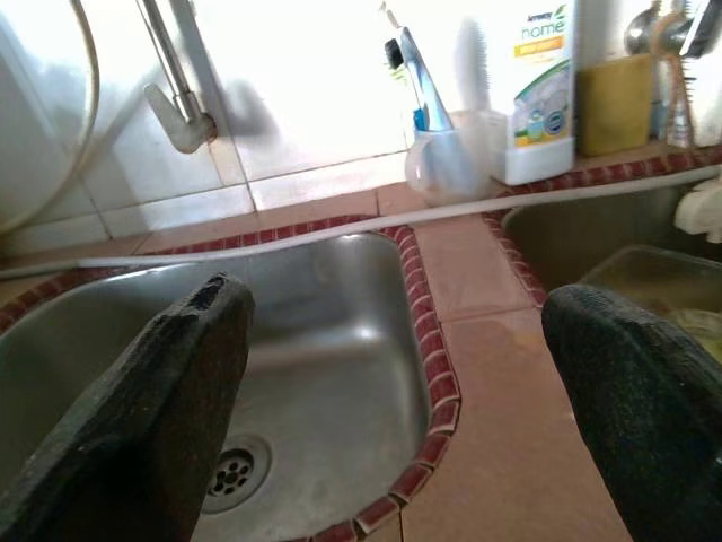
**For the spot at [563, 323] and the spot at [535, 236], whose distance to the camera is larger? Reply in plain English.**
The spot at [535, 236] is further.

**Which has the larger depth value, the spot at [447, 239] or the spot at [218, 20]? Reply in plain English.**
The spot at [218, 20], by depth.

**Given the spot at [575, 331] and the spot at [279, 177], return the one closer to the camera. Reply in plain English.**
The spot at [575, 331] is in front.

**Is the spot at [87, 332] nearer than 100 centimeters to the camera or not? Return a boolean.**
true

**How much is the distance from the spot at [563, 323] to the spot at [575, 331]? Reply in plain English.**
Looks like 0.5 centimeters.

**how far the spot at [279, 177] from the spot at [535, 236]
Reply in plain English.**
About 29.1 centimeters, straight-line.

